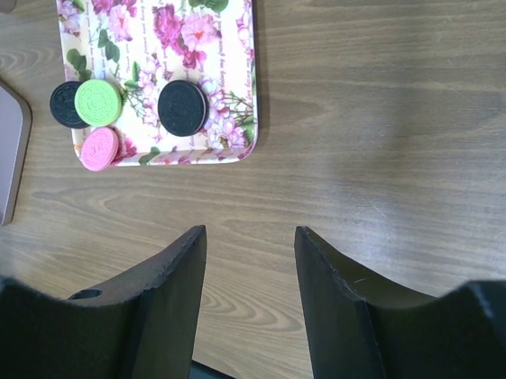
**Question:** To line the pink round cookie located at (99, 148) up horizontally with the black round cookie located at (181, 105) in the image, which way should it slide, right or left?
**Answer:** Right

**Question:** Would you need to add to the pink round cookie located at (99, 148)'s x-coordinate to reach the centre's x?
**Answer:** Yes

**Question:** With sorted(objs, key=lambda o: o.x), would the green round cookie located at (97, 99) appear after or before a detection at the image's centre column?
**Answer:** Before

**Question:** If this photo were printed on clear film and viewed from the front, would the green round cookie located at (97, 99) be on the right or left of the black round cookie located at (181, 105)?
**Answer:** Left

